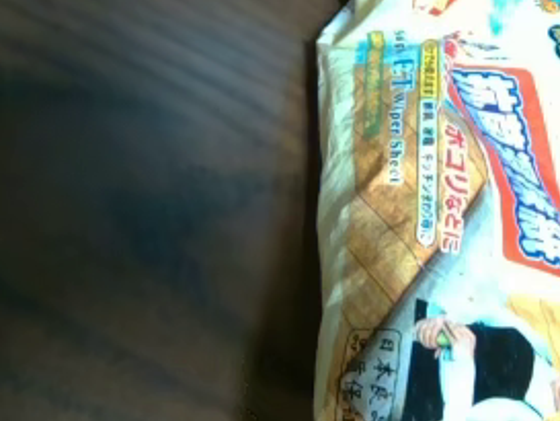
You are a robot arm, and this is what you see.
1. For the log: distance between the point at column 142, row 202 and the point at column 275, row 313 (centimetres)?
5.2 centimetres.
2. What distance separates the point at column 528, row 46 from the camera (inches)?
8.8 inches.
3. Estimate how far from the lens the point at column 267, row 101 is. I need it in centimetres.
21.6 centimetres.
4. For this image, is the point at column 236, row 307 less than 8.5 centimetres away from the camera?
Nope.
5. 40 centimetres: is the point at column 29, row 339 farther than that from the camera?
Nope.
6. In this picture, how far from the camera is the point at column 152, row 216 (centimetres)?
19.0 centimetres.
